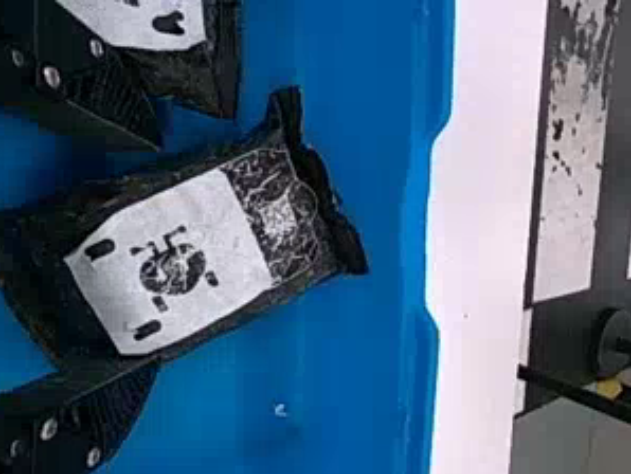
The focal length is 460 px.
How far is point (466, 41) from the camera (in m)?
0.286
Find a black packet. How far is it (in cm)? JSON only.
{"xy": [151, 259], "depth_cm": 16.6}
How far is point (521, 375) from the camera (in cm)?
153.8
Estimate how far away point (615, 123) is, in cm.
183.3
